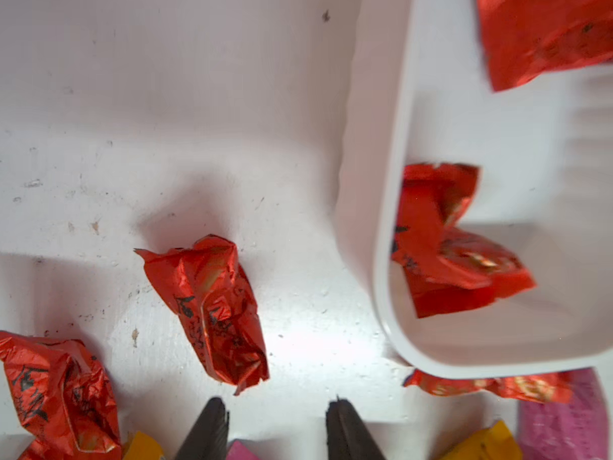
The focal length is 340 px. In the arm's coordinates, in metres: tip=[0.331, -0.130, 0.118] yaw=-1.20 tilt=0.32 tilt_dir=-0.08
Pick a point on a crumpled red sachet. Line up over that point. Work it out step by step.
Crumpled red sachet: pixel (209, 311)
Spot straight below the gripper: (251, 297)
Gap right in the image ≈ -0.021 m
Gap up in the image ≈ 0.001 m
Image right, in the arm's axes = (cos(yaw), sin(yaw)) = (cos(-1.20), sin(-1.20)) = (0.362, -0.932)
Image up, in the arm's axes = (-sin(yaw), cos(yaw)) = (0.932, 0.362)
Move = gap right * image right + gap up * image up = -0.021 * (0.362, -0.932) + 0.001 * (0.932, 0.362) = (-0.007, 0.020) m
New position = tip + move = (0.331, -0.130) + (-0.007, 0.020) = (0.324, -0.110) m
Length of the move = sqrt((-0.007)^2 + 0.020^2) = 0.021 m
Already lined up (within 0.02 m)? 0.021 >= 0.02, so no
